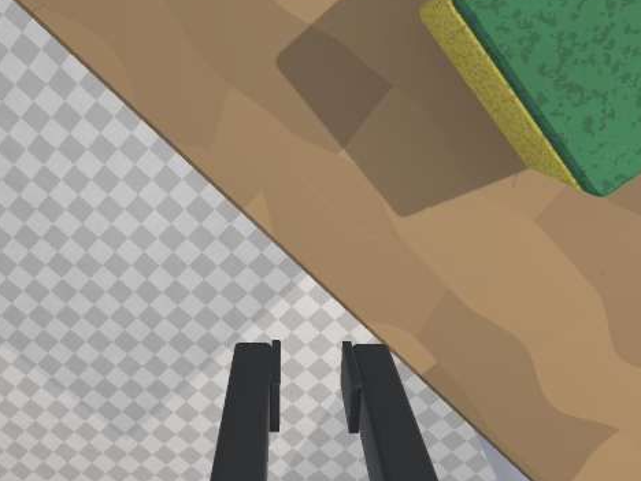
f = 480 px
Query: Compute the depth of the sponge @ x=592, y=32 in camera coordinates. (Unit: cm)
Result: Its depth is about 10.6 centimetres.
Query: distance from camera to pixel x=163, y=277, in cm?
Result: I'd say 96.2 centimetres.
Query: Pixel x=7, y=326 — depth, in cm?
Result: About 98.9 centimetres from the camera.
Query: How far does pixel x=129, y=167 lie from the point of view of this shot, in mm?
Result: 883 millimetres from the camera.
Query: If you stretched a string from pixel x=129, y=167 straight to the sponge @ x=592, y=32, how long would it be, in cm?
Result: They're about 89.1 centimetres apart.
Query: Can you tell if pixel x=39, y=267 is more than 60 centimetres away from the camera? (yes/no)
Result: yes
